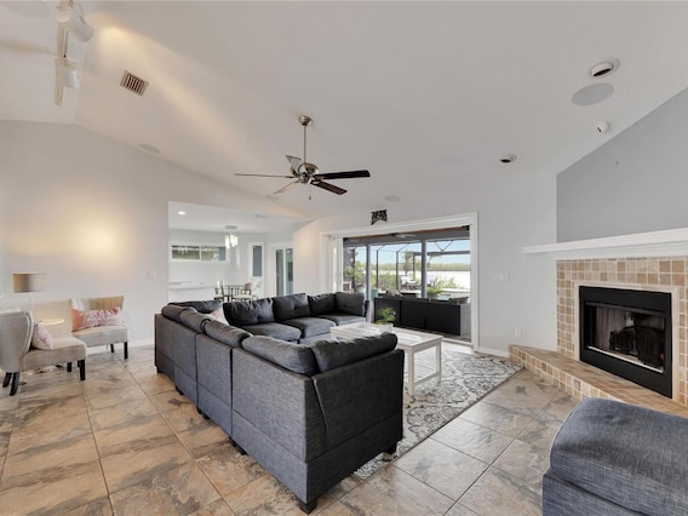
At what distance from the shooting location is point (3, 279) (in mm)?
4330

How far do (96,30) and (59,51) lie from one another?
61 cm

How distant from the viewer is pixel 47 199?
4.68 m

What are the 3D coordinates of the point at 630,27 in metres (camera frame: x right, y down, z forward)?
(1.86, -1.50, 2.16)

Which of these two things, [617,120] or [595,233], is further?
[595,233]

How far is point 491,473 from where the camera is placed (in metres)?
2.13

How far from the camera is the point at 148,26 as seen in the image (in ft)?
9.36

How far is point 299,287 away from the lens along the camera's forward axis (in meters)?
8.11

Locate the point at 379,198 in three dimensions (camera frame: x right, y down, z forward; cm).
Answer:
(62, -105, 581)

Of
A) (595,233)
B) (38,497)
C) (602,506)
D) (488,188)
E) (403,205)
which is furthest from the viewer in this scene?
(403,205)

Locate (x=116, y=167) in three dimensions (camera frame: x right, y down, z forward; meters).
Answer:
(-3.64, -1.44, 5.21)

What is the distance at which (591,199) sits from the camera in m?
3.73

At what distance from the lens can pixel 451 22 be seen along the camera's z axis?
90.0 inches

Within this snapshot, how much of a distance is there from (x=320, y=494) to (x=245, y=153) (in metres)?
4.43

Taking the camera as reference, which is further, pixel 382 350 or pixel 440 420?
pixel 440 420

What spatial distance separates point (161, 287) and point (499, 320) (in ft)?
17.9

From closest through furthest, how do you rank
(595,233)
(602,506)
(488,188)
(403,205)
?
(602,506) < (595,233) < (488,188) < (403,205)

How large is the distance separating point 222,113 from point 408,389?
3.82 metres

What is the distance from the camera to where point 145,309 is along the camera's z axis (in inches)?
215

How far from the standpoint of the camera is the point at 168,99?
3994 mm

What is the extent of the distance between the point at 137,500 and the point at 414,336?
2823 mm

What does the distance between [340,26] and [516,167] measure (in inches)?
111

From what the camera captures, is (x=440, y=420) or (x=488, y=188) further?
(x=488, y=188)
